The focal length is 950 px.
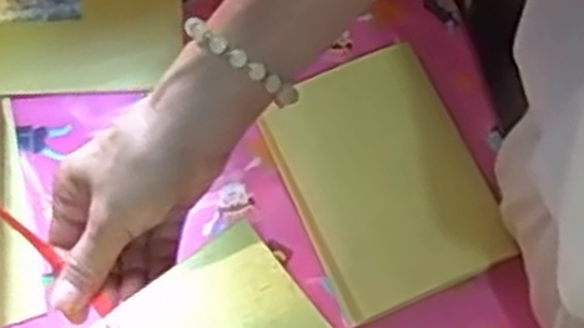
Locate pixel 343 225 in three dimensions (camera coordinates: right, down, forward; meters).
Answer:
(0.032, 0.038, 0.599)

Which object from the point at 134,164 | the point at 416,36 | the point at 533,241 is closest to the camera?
the point at 134,164

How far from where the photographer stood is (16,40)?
0.660 metres

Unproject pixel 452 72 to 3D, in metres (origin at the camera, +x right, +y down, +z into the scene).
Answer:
(0.110, -0.062, 0.650)

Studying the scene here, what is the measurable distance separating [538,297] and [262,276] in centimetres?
15.9

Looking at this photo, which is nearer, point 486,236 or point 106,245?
point 106,245

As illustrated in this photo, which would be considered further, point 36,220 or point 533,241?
point 36,220

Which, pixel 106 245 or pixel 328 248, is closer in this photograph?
pixel 106 245

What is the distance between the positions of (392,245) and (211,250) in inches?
6.83

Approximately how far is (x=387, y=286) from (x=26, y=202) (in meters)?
0.245

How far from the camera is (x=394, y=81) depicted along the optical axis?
628mm

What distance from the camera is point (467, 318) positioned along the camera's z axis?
59.4cm

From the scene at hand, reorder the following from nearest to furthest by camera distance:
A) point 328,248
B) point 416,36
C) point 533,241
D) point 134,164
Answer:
point 134,164 < point 533,241 < point 328,248 < point 416,36

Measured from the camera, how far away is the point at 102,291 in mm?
481

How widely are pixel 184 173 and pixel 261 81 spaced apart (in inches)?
2.28

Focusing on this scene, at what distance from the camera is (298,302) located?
17.63 inches

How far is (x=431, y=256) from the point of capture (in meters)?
0.594

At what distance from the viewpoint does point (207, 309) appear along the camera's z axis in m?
0.445

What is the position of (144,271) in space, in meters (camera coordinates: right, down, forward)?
(-0.076, 0.055, 0.494)

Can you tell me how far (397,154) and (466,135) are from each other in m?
0.053

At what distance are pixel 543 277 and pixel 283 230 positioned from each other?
0.176 meters

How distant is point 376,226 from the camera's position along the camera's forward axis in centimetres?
60.1

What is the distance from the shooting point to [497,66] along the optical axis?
26.99 inches
